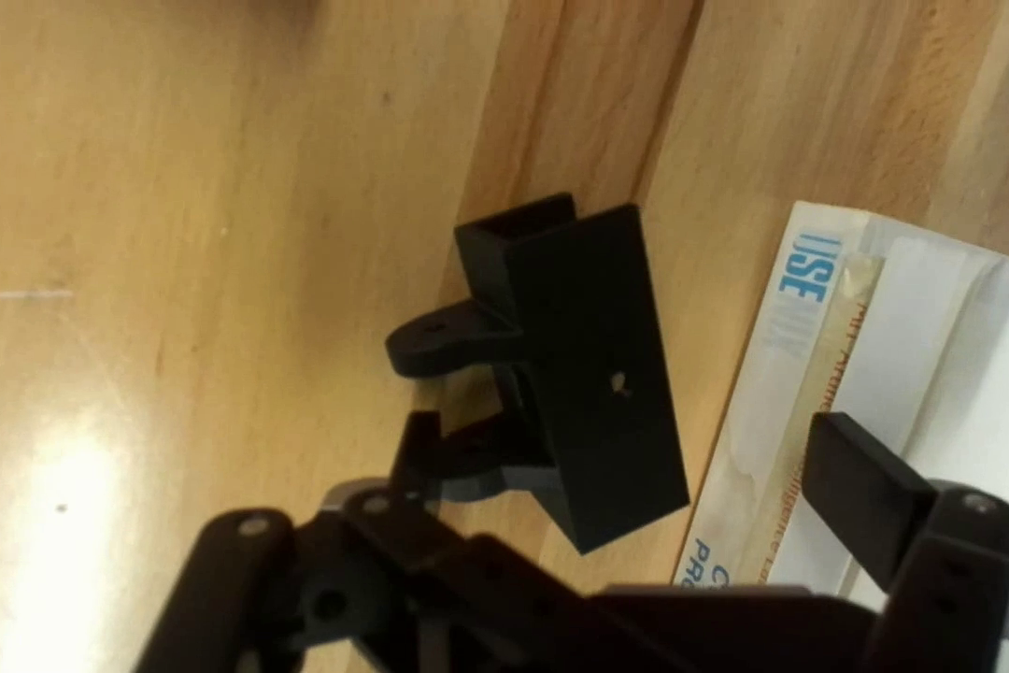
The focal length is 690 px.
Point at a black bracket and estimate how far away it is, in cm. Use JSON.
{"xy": [554, 323], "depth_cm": 14.2}
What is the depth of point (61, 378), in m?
0.143
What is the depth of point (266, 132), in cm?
14.2
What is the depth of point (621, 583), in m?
0.212
